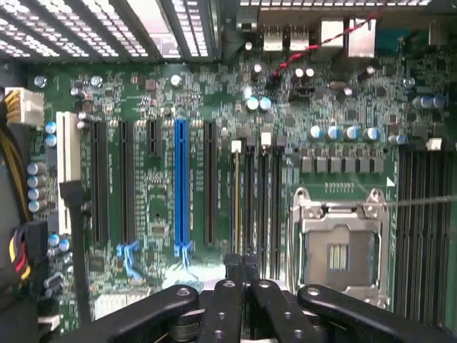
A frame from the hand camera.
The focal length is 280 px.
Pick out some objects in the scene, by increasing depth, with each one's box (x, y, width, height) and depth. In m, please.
- red cable: [273, 0, 115, 77]; 0.170 m
- white power connector: [5, 87, 39, 41]; 0.189 m
- black cable: [59, 180, 32, 146]; 0.189 m
- green motherboard: [29, 51, 427, 268]; 0.200 m
- black cable: [0, 144, 27, 80]; 0.205 m

